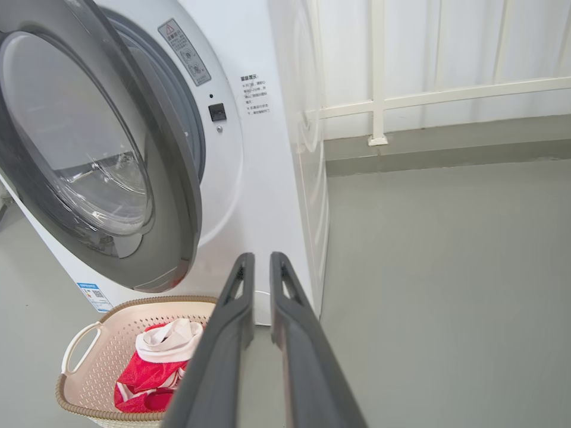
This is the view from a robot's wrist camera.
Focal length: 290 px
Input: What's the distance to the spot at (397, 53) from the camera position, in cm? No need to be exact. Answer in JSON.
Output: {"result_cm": 109}
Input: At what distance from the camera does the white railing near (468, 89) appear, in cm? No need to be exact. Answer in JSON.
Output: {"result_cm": 112}
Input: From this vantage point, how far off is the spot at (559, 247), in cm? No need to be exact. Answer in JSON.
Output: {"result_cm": 71}
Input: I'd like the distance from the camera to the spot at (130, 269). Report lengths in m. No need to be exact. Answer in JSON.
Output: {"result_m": 0.46}
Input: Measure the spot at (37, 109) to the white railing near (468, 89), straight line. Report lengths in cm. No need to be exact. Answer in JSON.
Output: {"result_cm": 130}
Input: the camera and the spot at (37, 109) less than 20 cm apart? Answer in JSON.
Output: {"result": false}
